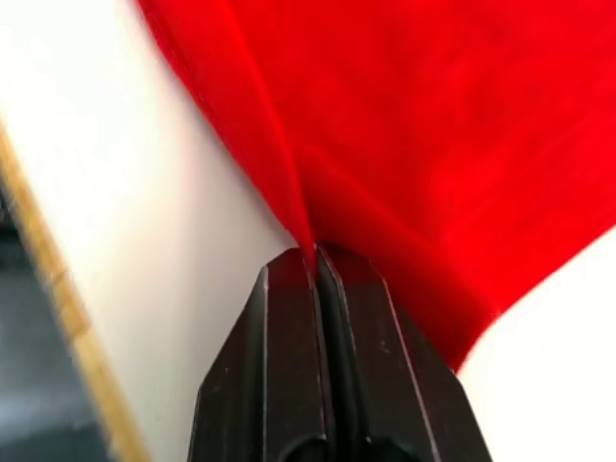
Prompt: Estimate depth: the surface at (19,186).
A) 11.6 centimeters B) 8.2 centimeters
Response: A

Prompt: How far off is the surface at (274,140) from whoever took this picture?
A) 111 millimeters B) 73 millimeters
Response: A

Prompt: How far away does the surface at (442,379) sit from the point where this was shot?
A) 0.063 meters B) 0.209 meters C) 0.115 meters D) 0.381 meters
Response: A

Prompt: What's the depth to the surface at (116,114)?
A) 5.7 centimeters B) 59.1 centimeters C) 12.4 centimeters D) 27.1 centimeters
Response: C

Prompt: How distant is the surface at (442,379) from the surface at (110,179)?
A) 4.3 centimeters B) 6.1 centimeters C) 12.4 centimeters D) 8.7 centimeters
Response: D

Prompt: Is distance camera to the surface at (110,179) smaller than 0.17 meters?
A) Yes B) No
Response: A

